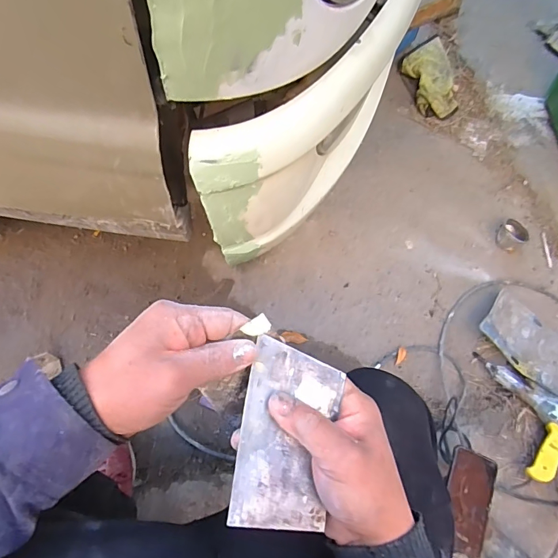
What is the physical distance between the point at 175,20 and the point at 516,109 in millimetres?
1197

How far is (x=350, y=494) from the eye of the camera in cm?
27.8

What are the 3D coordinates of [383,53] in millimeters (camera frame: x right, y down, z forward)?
(117, -251, 463)

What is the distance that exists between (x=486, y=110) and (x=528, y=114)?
11.1cm

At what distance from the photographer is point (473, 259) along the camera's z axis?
0.99m

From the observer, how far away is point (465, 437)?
2.551 ft

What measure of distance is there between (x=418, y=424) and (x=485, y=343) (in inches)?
18.73

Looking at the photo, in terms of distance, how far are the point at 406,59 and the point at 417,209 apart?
0.51 metres

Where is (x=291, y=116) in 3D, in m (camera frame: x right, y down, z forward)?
(0.012, -0.154, 0.392)

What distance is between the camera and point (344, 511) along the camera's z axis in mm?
281

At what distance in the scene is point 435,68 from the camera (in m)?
1.21

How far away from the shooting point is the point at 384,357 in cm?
88.4

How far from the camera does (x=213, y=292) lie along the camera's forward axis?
0.93 metres

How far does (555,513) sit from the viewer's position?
749mm

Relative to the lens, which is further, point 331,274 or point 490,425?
point 331,274

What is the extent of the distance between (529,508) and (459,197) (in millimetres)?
696

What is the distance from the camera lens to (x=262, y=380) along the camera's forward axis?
31.5 cm

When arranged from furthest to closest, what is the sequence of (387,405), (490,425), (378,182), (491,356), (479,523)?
(378,182)
(491,356)
(490,425)
(479,523)
(387,405)

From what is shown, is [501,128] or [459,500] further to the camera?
[501,128]

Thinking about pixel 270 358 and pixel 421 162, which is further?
pixel 421 162

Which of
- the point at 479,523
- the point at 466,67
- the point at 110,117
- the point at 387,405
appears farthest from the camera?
the point at 466,67

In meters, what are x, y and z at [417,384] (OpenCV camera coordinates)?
(0.293, 0.224, 0.871)

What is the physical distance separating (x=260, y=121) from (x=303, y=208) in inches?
7.05
